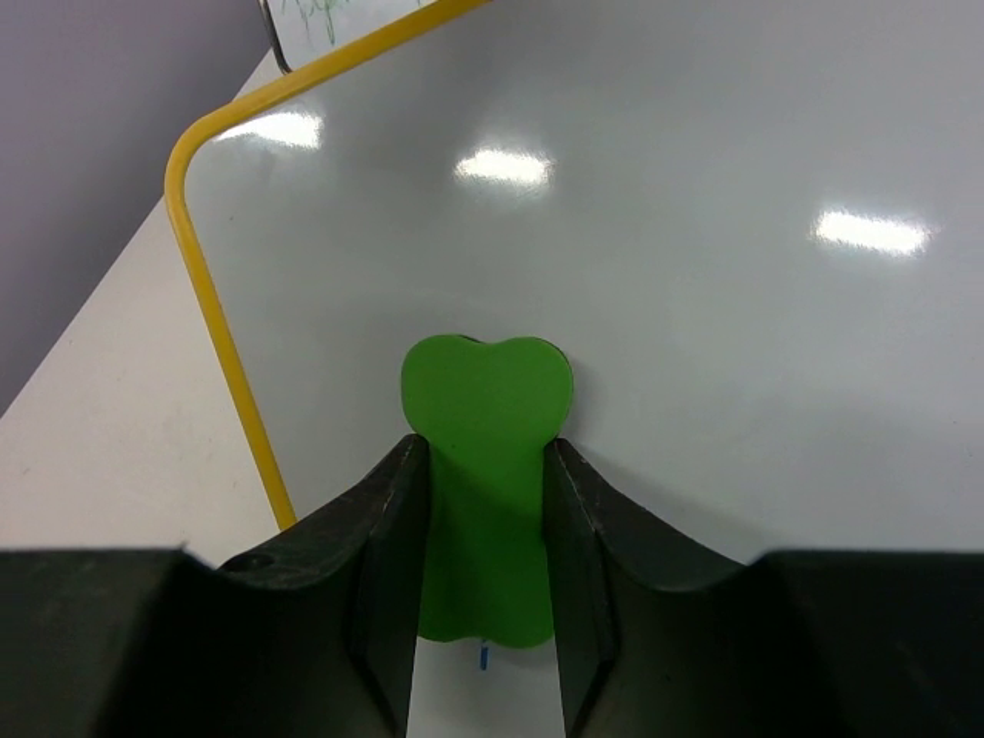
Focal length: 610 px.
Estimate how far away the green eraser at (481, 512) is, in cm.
14.5
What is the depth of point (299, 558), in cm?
7.5
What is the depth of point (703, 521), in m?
0.149
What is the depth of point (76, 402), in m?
0.345
